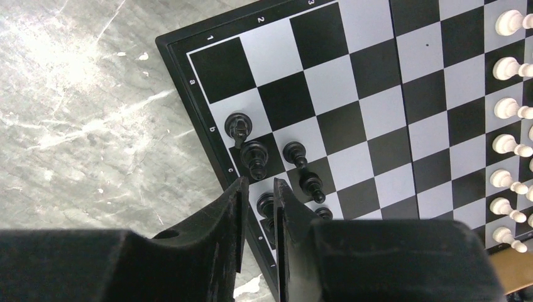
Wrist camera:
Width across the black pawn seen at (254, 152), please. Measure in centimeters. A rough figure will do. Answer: 2 cm
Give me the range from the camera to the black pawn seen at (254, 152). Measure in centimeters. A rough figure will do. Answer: 19 cm
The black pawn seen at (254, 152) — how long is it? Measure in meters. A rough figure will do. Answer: 0.03 m
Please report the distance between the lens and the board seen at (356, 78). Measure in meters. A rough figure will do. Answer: 0.18 m
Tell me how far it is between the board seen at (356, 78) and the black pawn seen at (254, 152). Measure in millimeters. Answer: 84 mm
